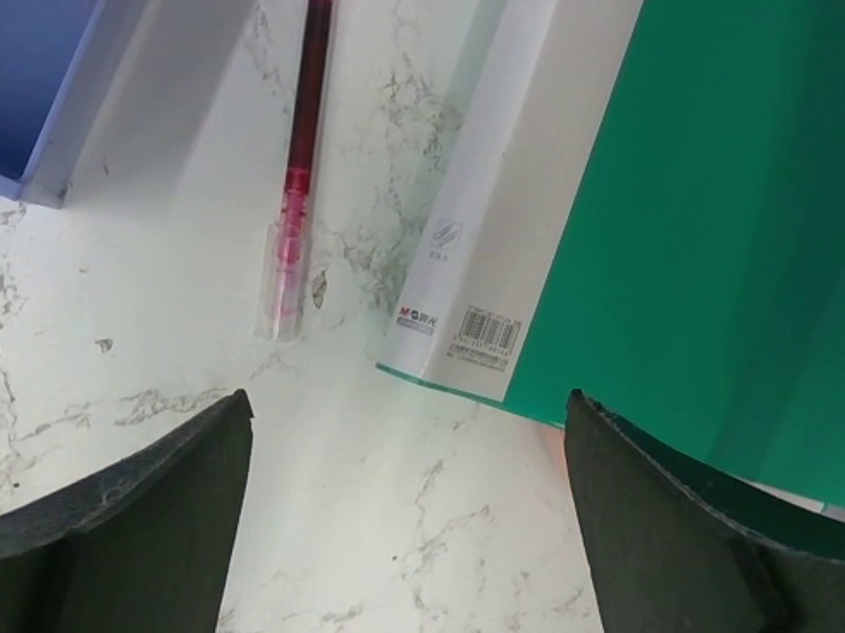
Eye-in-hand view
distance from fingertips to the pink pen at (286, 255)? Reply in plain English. Measured at the fingertips, my distance to the pink pen at (286, 255) is 124mm.
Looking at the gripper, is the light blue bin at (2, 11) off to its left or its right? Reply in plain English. Horizontally, the light blue bin at (2, 11) is offset from the gripper to the left.
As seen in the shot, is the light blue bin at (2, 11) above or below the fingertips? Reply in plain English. The light blue bin at (2, 11) appears above the fingertips in the shot.
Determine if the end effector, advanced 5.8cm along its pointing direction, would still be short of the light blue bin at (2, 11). Yes
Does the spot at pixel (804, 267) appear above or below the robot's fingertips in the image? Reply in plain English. The spot at pixel (804, 267) appears above the robot's fingertips in the image.
